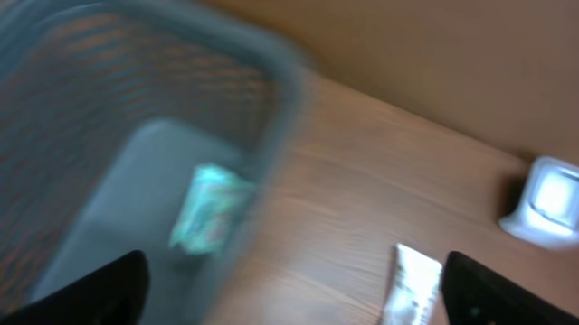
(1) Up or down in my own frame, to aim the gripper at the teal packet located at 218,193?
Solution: down
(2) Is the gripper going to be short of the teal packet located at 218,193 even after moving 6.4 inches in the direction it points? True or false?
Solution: true
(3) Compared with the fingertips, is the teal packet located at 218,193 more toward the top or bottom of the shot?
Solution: top
